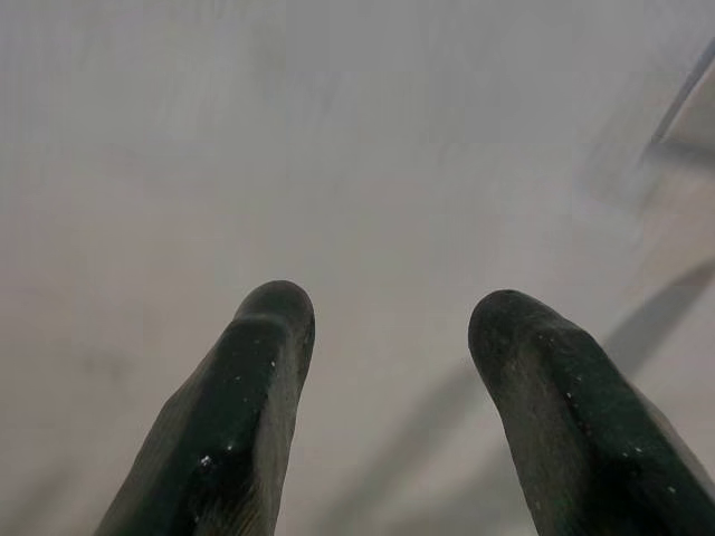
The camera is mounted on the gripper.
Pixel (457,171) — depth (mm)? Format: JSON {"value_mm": 157}
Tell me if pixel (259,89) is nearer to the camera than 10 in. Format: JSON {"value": true}
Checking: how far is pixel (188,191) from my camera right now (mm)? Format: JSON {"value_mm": 164}
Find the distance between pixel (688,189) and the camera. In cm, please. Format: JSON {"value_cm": 15.7}
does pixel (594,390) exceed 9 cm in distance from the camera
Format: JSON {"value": false}
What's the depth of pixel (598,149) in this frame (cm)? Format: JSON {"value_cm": 15.0}
